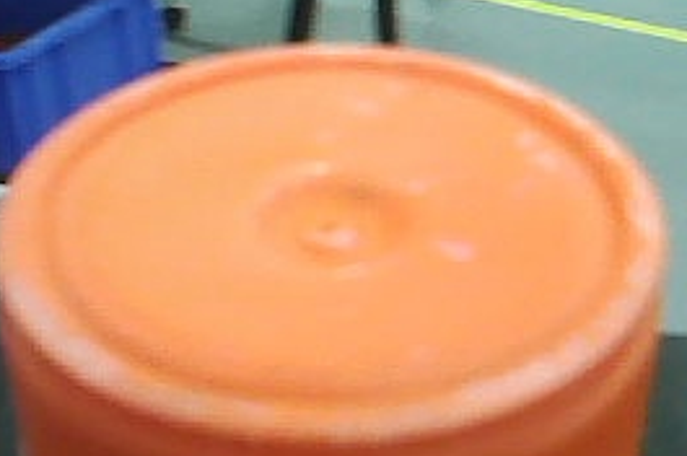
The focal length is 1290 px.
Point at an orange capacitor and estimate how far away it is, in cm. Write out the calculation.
Location: (330, 353)
Edge pixels: (14, 391), (649, 391)
Apparent span = 649 - 14 = 635 px
True span ~ 4.0 cm
Distance = focal length * true span / apparent span = 1290 * 4.0 / 635 = 8.1 cm
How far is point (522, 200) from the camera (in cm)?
8.7
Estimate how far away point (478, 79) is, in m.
0.099
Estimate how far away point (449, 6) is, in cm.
384.2
